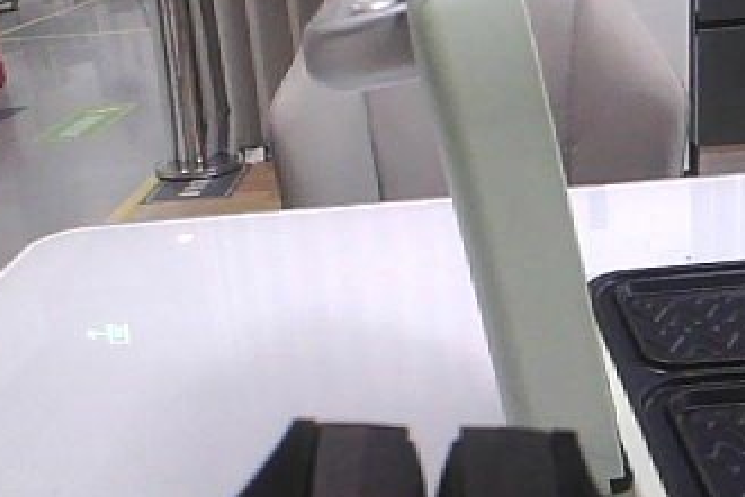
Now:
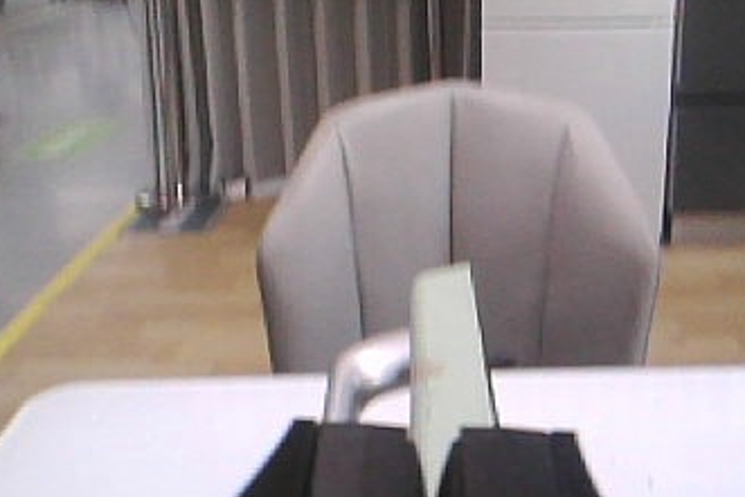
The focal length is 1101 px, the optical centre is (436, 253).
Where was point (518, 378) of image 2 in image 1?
hidden
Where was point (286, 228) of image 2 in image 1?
[296, 100]
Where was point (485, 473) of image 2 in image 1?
on the gripper
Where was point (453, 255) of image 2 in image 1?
hidden
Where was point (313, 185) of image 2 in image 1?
hidden
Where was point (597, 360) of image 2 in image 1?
hidden
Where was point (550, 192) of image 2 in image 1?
[568, 51]
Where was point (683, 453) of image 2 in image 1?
[722, 233]
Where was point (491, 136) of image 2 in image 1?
out of view
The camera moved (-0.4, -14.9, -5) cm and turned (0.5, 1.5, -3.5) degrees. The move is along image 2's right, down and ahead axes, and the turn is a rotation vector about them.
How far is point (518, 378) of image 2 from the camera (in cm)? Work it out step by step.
Same point in image 1: hidden, so can't triangulate
Depth ≈ 97.9 cm
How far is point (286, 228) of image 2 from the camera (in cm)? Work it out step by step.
Same point in image 1: (296, 100)
Lens distortion: small
Without the rotation = (296, 100) rotated by (-0.5, -1.5, 3.5) degrees = (276, 100)
Shift in y = 100 − 228 = -128 px
Pixels from centre = 100 − 253 = -153 px
Depth = (focal length × move down − pixels from centre × move ahead) ÷ shift = (1101 × (-14.9) − (-153) × (-5)) ÷ (-128) = (-16404.9 − 765) ÷ (-128) = -17169.9 ÷ (-128) = 134.1 cm
